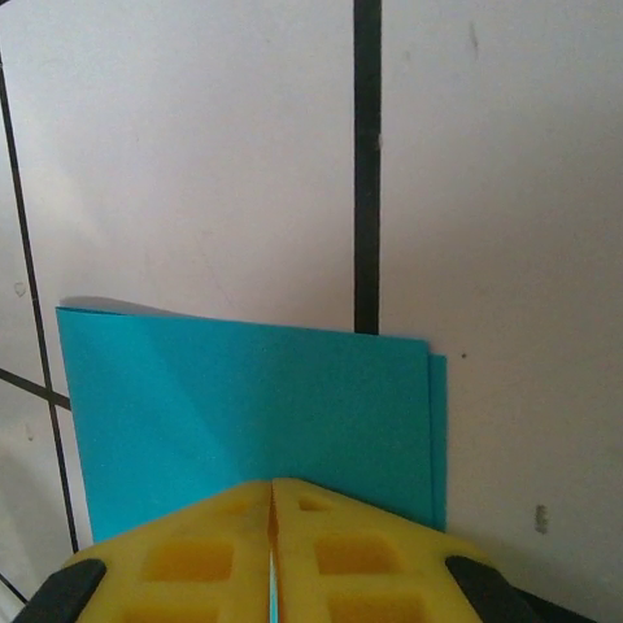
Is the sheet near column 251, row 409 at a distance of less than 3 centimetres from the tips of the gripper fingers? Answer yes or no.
yes
